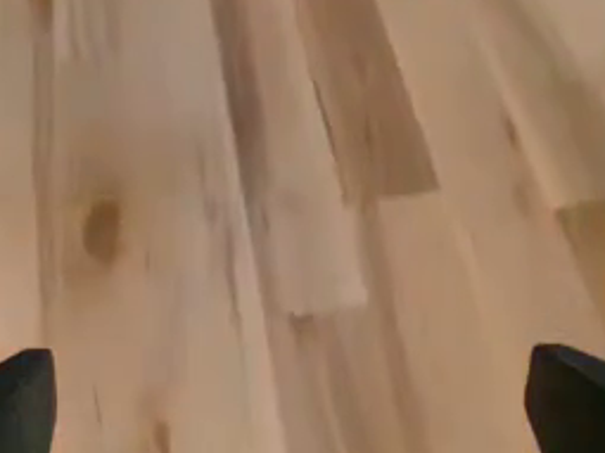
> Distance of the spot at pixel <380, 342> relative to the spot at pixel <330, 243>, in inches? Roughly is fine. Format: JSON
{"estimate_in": 2}
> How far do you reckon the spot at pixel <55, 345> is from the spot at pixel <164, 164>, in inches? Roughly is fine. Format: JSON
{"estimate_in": 4}
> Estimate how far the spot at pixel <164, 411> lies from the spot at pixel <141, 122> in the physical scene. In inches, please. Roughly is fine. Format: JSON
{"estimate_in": 6}
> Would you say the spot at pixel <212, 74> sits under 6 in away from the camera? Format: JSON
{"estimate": false}
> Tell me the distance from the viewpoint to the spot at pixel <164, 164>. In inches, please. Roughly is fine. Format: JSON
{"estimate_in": 14}
